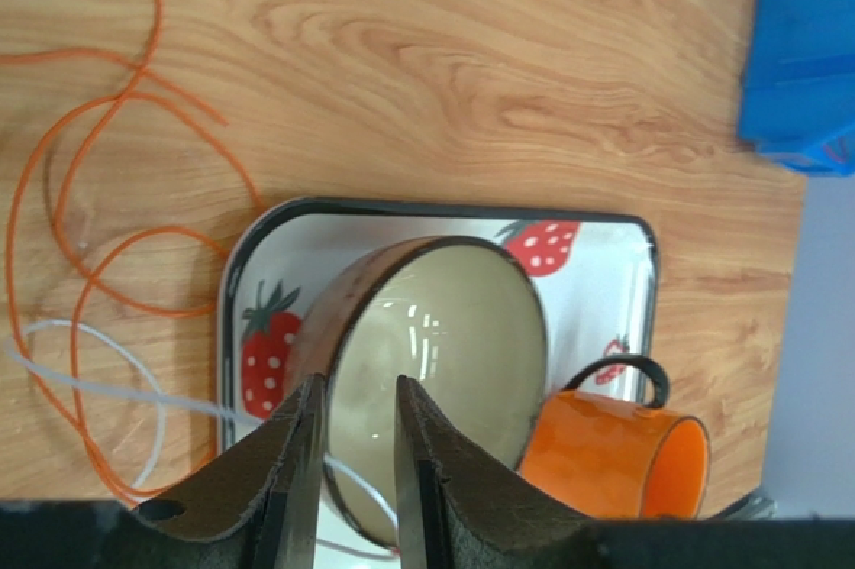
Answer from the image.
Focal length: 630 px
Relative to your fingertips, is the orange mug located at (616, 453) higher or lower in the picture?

Lower.

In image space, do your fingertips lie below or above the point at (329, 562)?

Above.

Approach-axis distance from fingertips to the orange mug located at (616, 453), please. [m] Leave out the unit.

0.087

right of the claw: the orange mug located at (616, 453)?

Yes.

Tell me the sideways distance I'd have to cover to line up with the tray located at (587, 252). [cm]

right by 15.0

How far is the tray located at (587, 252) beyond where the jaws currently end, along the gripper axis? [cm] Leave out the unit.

22.2

